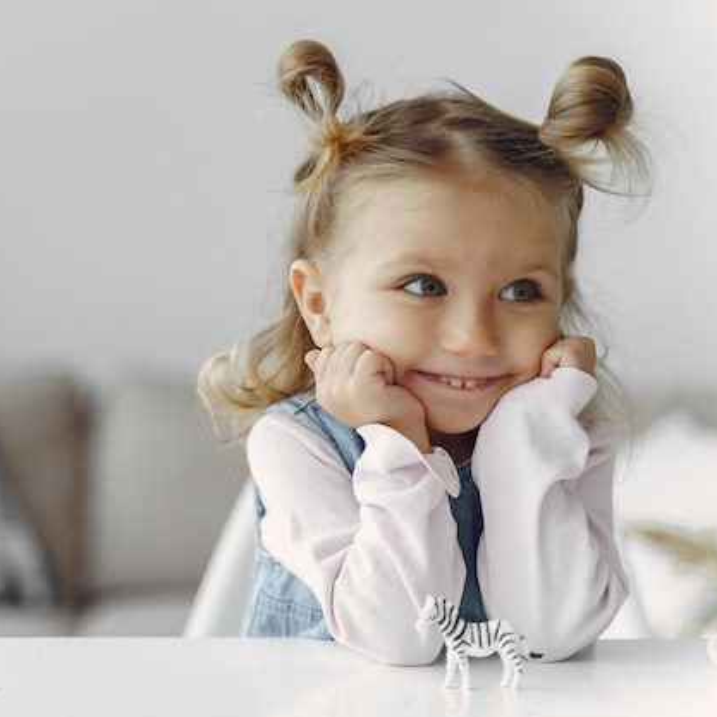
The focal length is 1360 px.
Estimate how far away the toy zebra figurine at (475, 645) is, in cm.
67.2
